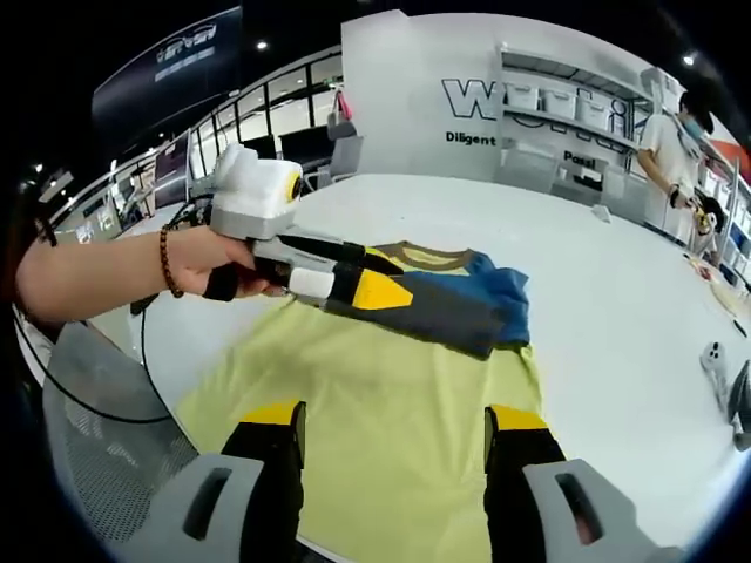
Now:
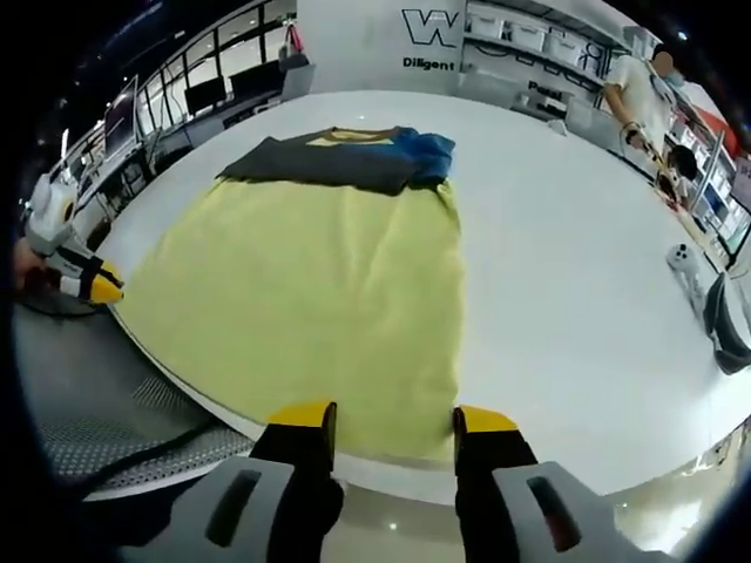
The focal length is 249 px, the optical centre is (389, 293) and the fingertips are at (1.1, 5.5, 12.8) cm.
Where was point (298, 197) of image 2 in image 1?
[387, 349]
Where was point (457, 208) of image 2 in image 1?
[538, 376]
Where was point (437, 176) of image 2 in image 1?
[521, 338]
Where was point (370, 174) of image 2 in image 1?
[459, 331]
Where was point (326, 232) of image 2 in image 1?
[426, 405]
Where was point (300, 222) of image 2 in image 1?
[397, 388]
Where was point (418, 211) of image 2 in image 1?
[506, 380]
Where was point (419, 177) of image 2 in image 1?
[505, 338]
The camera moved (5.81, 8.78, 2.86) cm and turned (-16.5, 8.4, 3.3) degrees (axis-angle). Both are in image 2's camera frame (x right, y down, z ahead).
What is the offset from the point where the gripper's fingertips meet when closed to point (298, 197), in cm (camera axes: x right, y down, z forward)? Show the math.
Same point in image 1: (387, 349)
Lens distortion: too large to triangulate
Depth ~ 23.8 cm
Right of the camera ~ -9.6 cm
Down from the camera ~ -10.3 cm
Offset = (right, down, depth) - fingertips = (-9.6, -10.3, 23.8) - (1.1, 5.5, 12.8) = (-10.7, -15.8, 11.0) cm
Would the fingertips close on that exact spot? no
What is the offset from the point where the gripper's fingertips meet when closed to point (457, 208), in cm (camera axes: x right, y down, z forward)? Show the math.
Same point in image 1: (538, 376)
Lens distortion: too large to triangulate
Depth ~ 21.6 cm
Right of the camera ~ 6.3 cm
Down from the camera ~ -8.0 cm
Offset = (right, down, depth) - fingertips = (6.3, -8.0, 21.6) - (1.1, 5.5, 12.8) = (5.2, -13.5, 8.8) cm
Would the fingertips close on that exact spot? no
